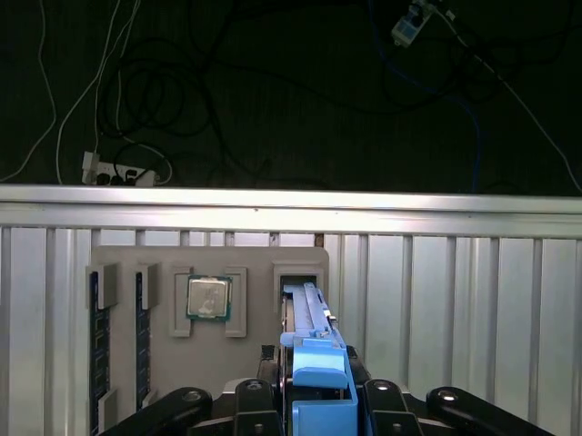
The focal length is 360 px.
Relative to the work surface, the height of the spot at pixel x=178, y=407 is 22.2 cm.
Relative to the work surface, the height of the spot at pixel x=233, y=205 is 0.0 cm.
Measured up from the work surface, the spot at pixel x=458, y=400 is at 21.8 cm.
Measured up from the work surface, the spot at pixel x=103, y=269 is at 2.9 cm.
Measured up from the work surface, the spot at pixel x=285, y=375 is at 19.4 cm.
